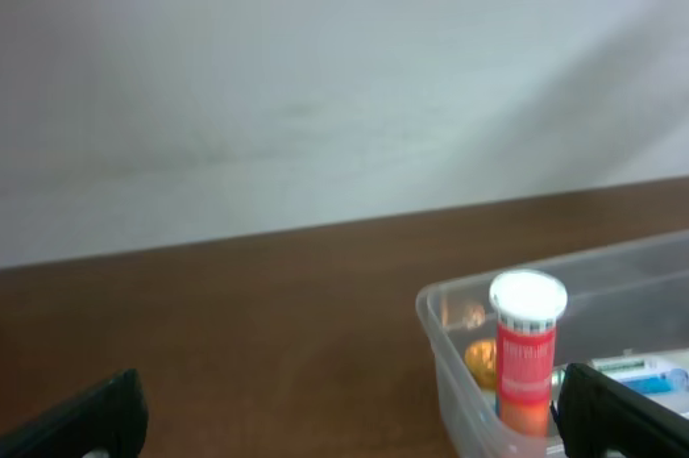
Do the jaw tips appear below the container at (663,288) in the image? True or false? True.
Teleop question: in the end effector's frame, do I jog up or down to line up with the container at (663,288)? Down.
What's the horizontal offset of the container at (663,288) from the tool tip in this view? Right 239 millimetres.
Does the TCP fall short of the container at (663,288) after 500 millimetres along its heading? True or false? False.
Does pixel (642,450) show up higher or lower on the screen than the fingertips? Lower.
